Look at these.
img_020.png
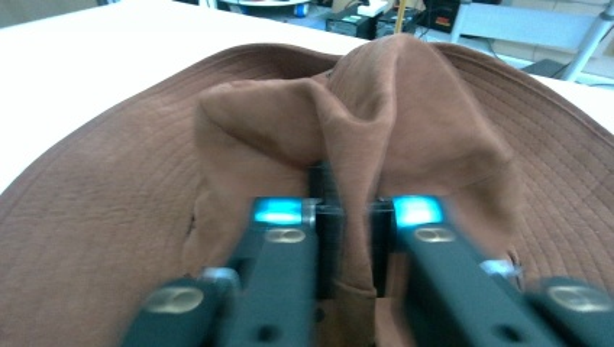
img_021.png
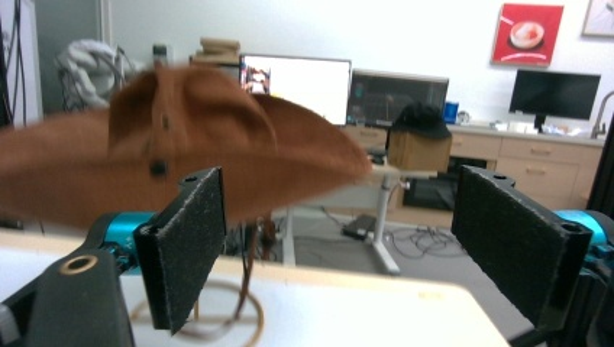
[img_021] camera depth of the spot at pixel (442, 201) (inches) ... 102.6
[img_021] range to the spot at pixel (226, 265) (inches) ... 20.5
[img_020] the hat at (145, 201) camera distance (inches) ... 6.8
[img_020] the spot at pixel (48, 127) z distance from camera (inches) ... 10.2
